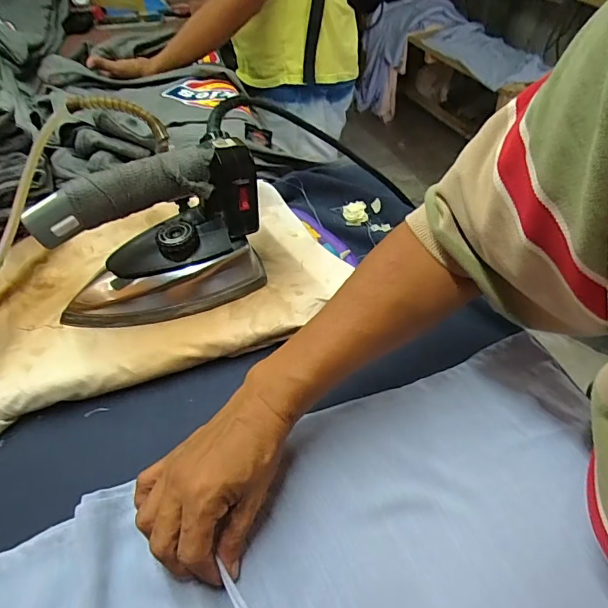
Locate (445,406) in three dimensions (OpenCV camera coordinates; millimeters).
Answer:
(119, 87, 389)

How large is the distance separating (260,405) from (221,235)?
0.19m

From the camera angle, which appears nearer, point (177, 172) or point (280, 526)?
point (280, 526)

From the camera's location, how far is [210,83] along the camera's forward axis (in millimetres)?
802

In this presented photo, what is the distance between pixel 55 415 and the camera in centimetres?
40.1

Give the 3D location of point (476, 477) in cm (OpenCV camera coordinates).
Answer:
(13.0, 13.1, 34.8)

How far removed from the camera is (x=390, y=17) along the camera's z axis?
220.1 cm

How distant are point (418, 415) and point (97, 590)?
263 mm

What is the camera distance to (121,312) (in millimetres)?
431

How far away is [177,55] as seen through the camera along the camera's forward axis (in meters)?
0.82

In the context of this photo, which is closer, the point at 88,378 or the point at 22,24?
the point at 88,378

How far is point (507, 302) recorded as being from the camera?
317 millimetres

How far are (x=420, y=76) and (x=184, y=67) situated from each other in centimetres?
187.5

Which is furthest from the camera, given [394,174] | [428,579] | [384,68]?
[384,68]

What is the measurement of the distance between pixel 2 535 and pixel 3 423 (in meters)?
0.09

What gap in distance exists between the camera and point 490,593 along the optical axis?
11.68 inches

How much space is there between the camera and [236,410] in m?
0.32

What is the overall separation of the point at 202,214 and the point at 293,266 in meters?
0.11

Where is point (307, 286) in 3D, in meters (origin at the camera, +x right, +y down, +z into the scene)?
(0.004, -0.018, 0.460)

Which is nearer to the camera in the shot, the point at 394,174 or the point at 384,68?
the point at 394,174

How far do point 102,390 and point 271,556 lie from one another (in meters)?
0.20

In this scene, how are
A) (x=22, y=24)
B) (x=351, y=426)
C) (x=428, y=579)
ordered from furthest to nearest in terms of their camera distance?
1. (x=22, y=24)
2. (x=351, y=426)
3. (x=428, y=579)

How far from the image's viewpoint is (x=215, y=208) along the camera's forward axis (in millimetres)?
435
